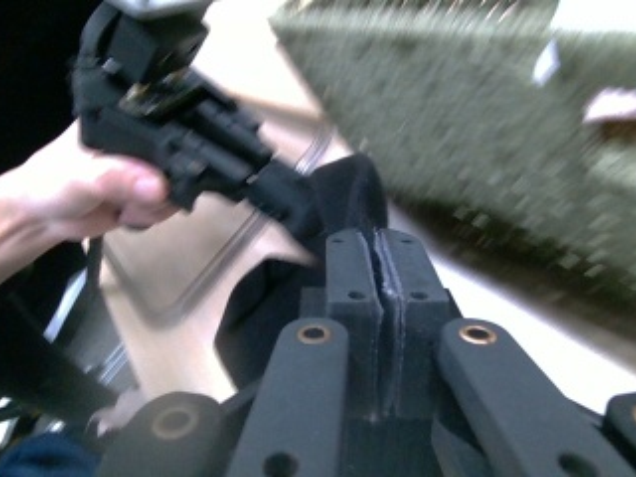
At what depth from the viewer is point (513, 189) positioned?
16.1 centimetres

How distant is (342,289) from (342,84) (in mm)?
140

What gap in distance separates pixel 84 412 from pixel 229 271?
15.11 inches

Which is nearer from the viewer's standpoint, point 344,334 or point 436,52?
point 344,334

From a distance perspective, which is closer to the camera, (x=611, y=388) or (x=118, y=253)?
(x=611, y=388)

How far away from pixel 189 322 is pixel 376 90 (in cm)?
20.2

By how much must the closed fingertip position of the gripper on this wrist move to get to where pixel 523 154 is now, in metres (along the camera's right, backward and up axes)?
(0.056, -0.028, 0.036)

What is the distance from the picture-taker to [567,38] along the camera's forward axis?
3.73 inches

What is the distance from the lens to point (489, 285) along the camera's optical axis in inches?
7.82

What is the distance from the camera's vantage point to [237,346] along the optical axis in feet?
0.815

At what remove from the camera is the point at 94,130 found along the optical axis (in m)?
0.206

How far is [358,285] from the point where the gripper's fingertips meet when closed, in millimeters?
30

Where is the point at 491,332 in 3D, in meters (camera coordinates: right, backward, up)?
(0.028, -0.069, -0.015)

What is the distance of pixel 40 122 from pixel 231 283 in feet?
3.849

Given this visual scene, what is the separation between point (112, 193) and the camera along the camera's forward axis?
224 mm

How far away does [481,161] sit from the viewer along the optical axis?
0.162 m

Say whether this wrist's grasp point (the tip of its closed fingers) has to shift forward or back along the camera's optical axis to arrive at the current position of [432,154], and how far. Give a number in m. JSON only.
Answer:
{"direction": "forward", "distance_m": 0.075}

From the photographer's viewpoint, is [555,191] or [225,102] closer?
[555,191]

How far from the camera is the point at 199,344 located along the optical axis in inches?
11.05

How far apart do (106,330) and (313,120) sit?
1.484 meters

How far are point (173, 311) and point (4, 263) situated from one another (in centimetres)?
10.9

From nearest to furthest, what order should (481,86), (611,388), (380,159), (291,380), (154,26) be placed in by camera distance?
(291,380) → (481,86) → (611,388) → (154,26) → (380,159)

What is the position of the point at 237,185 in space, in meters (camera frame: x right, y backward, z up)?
(-0.040, -0.217, 0.026)

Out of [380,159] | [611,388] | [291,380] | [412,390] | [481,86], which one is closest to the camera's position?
[291,380]

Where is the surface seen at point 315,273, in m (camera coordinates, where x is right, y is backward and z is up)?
(-0.002, -0.244, -0.020)

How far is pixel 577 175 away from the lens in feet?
0.422

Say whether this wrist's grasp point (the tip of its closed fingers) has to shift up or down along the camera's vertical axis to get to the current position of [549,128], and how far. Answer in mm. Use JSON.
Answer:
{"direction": "up", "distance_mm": 40}
